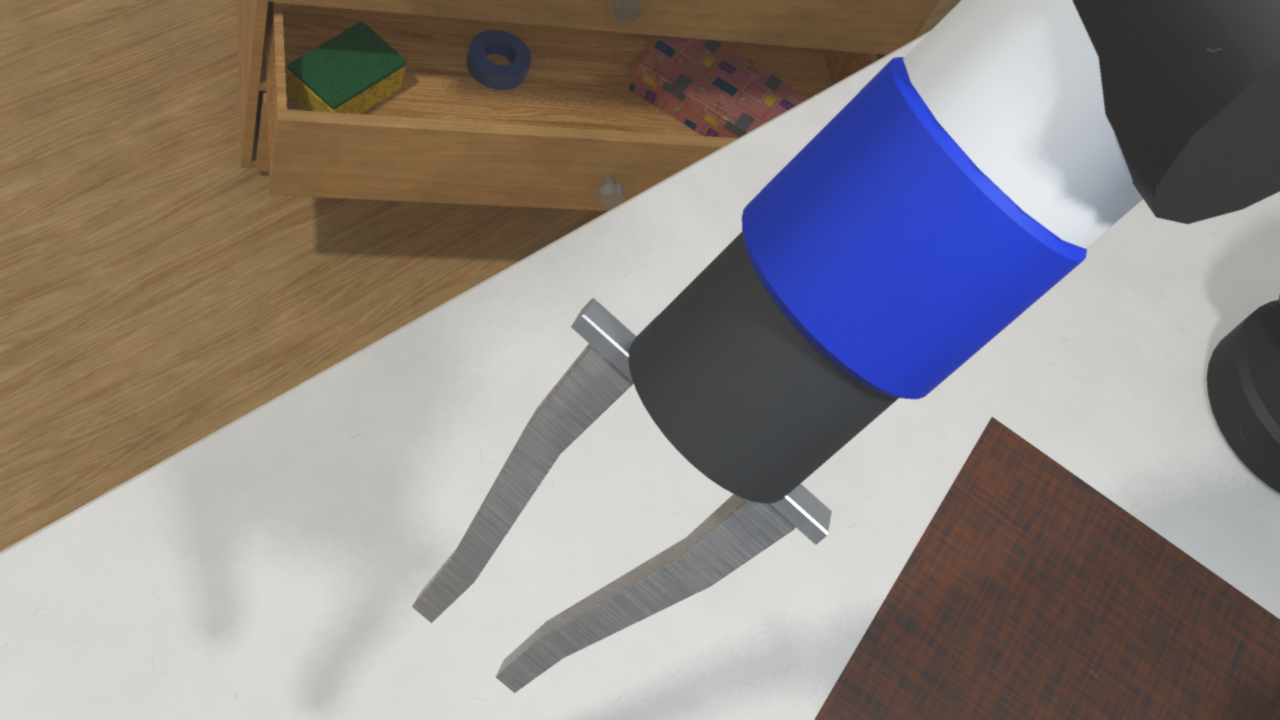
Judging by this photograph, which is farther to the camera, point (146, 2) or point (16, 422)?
point (146, 2)

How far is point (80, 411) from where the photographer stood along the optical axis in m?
1.345

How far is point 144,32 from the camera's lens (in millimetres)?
1582

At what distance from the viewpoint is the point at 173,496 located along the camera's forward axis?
62.6cm

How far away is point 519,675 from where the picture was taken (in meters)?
0.493

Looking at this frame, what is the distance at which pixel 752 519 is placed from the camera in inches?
17.67

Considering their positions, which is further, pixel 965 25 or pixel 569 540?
pixel 569 540

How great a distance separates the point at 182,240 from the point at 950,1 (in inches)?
41.69

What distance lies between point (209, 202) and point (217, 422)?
24.9cm

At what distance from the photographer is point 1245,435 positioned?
790 mm

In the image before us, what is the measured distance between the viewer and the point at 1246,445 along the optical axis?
79.1 cm

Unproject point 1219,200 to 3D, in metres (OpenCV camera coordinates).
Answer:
(0.145, -0.040, 0.375)

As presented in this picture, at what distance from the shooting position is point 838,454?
73.1 centimetres

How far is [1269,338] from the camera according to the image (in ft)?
2.645

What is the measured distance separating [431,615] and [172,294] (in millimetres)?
1024

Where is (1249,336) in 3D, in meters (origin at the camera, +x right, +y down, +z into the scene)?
(0.326, -0.013, 0.803)

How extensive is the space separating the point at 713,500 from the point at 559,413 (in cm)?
26.1

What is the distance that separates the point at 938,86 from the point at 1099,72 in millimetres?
40

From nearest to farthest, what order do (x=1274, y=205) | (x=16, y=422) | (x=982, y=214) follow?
(x=982, y=214) → (x=1274, y=205) → (x=16, y=422)

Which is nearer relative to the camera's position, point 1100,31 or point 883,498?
point 1100,31

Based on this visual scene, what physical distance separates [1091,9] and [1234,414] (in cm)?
50.7

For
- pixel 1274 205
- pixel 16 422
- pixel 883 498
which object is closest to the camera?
pixel 883 498

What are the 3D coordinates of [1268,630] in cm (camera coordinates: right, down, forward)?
(31.4, 13.5, 74.9)
